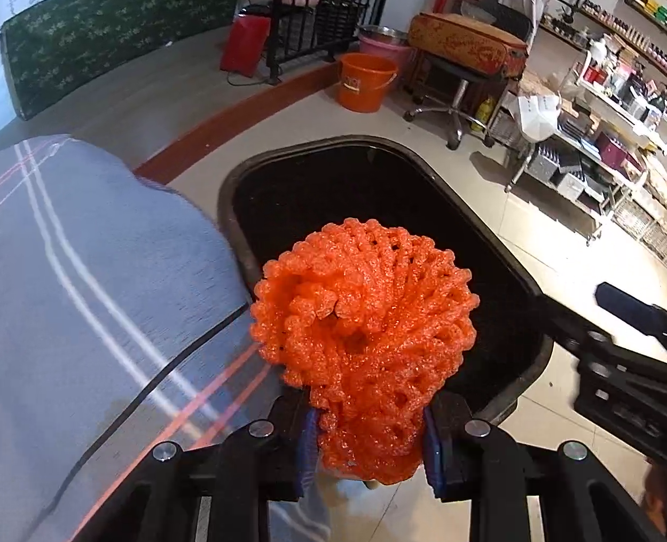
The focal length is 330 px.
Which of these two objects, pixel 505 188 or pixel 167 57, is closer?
pixel 505 188

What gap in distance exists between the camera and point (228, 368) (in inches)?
5.93

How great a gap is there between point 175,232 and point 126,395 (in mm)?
100

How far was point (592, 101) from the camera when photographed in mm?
870

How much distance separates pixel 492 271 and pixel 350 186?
7.36 inches

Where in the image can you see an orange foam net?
(365, 337)

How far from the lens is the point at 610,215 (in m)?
1.14

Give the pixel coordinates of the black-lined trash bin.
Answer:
(498, 262)

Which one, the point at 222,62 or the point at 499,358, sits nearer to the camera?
the point at 499,358

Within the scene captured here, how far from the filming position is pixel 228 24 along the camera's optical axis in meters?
2.07

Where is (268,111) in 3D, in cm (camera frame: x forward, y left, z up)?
(142.2, 32.7, 75.9)

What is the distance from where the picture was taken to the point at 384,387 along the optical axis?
88 mm

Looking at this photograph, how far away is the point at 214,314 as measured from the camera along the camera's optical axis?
16.3cm

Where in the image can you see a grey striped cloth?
(49, 300)

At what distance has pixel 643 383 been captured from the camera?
72mm

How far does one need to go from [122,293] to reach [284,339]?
0.11m

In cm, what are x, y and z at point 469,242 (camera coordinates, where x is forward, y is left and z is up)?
(28.7, -12.6, 2.7)

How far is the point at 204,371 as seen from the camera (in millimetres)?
140

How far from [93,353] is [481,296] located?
0.31 m

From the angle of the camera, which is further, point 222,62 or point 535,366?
point 222,62
